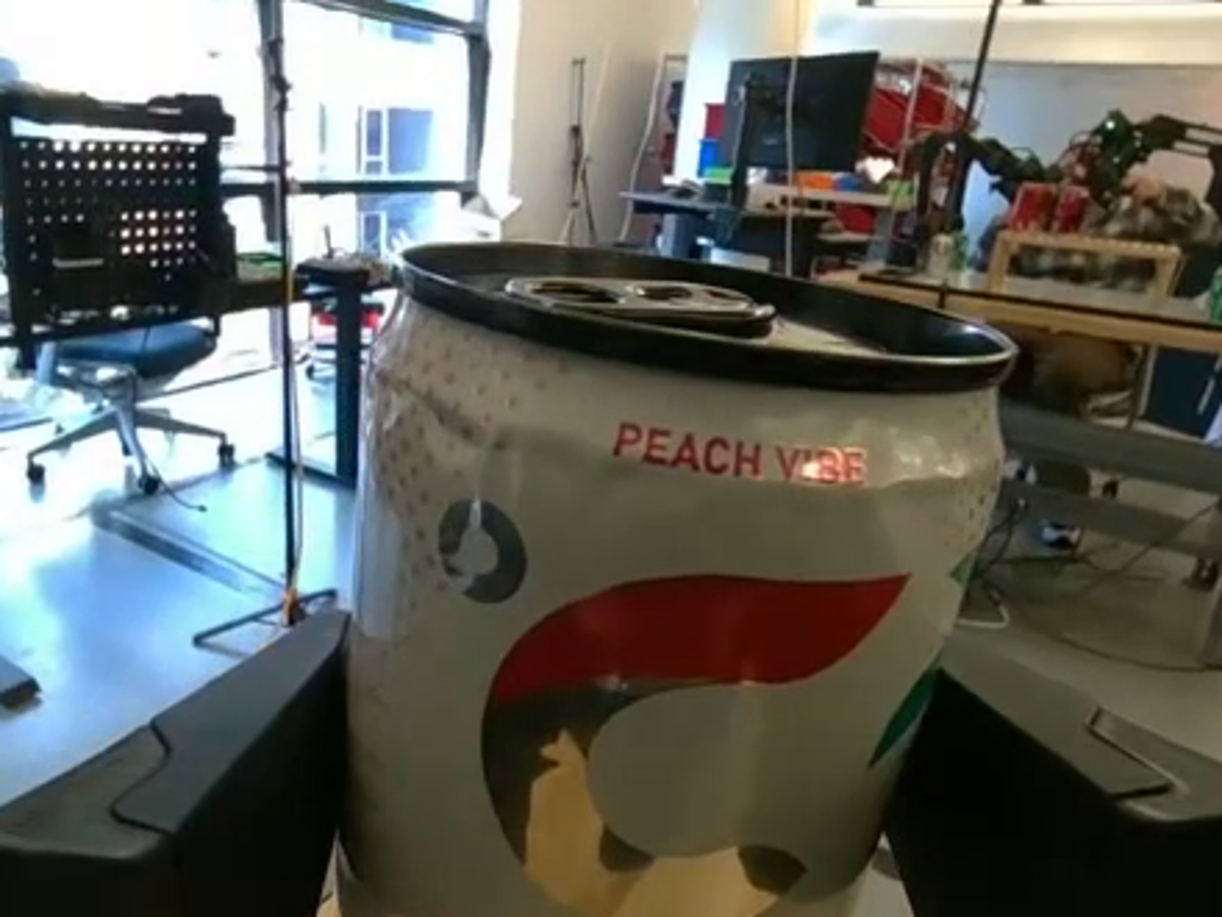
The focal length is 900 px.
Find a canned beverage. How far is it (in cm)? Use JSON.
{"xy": [681, 440], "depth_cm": 6.7}
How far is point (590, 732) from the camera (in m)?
0.075
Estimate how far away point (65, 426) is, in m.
3.032
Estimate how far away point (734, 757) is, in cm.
7.4
